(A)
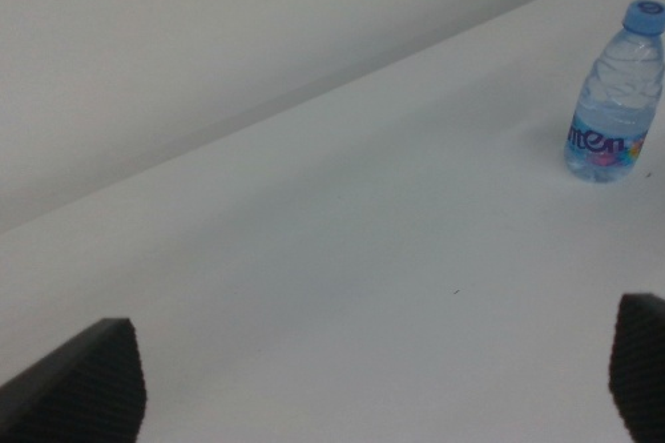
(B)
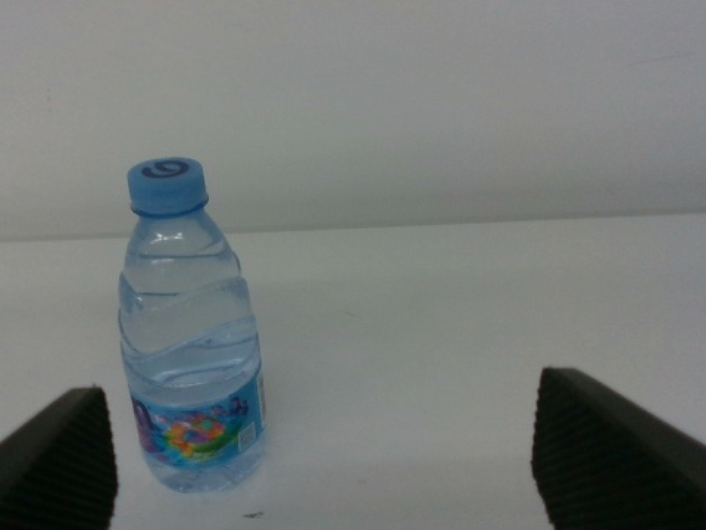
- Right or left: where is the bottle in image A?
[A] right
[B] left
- A
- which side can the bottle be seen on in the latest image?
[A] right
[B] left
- B
